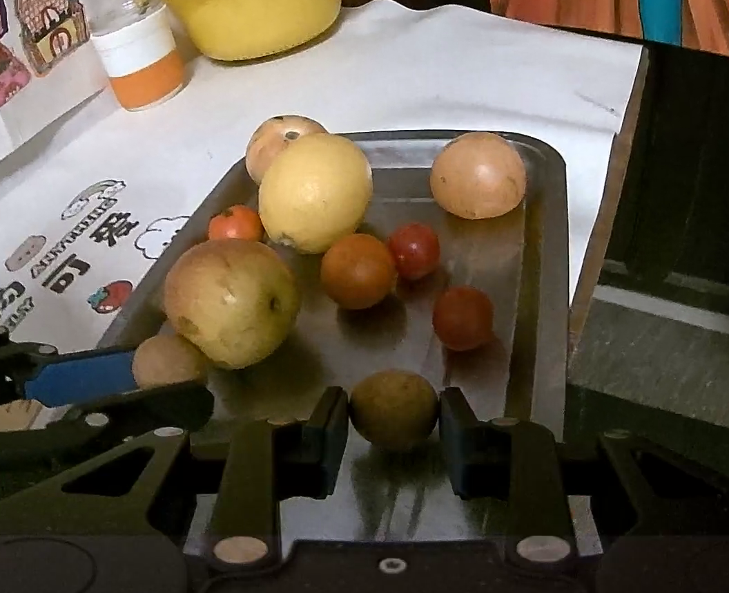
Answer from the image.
**Please verify whether the lens is less than 0.4 m from the large yellow-brown apple at column 232, row 302. Answer yes or no.**
Yes

**Please verify whether the lens is less than 0.07 m from the small olive-brown fruit at column 395, row 409. Answer yes or no.**
No

**Please verify whether the lens is less than 0.1 m from the spot at pixel column 132, row 361. Answer yes or no.**
No

**Please verify whether the lens is less than 0.12 m from the metal tray at column 557, row 229. Answer yes or no.**
No

**Please verify whether the lens is less than 0.9 m from the spot at pixel column 324, row 108. Answer yes or no.**
Yes

**Please verify whether the lens is less than 0.1 m from the spot at pixel column 70, row 335. Answer yes or no.**
No

**Next: the spot at pixel column 44, row 380 or the yellow bowl at column 264, row 8, which is closer to the camera? Use a full sentence.**
Depth-wise, of the spot at pixel column 44, row 380 and the yellow bowl at column 264, row 8, the nearer is the spot at pixel column 44, row 380.

**How far is the spot at pixel column 304, row 45 from where the picture was taken? Use a full sentence.**
The camera is separated from the spot at pixel column 304, row 45 by 0.511 m.

